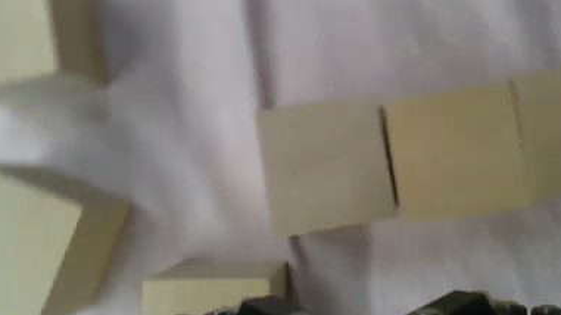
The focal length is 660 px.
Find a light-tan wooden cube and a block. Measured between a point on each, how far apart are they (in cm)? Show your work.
Light-tan wooden cube: at (199, 286), depth ≈ 30.3 cm
Block: at (22, 252), depth ≈ 30.6 cm
Gap in the image plane ≈ 8.2 cm
Depth gap = 30.6 − 30.3 = 0.3 cm
Total distance = √(gap in the image plane² + depth gap²) = √(8.2² + 0.3²) = 8.2 cm
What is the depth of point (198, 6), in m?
0.370
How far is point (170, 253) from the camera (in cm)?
36.2
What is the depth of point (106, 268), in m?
0.360
